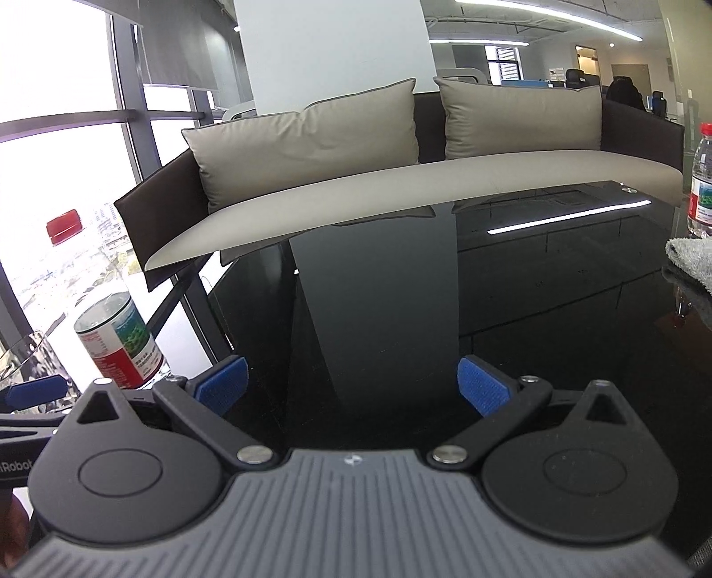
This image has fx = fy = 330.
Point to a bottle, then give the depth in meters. <118, 342>, 0.22 meters
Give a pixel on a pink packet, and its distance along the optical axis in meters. I can't tell, because I don't see any pink packet.
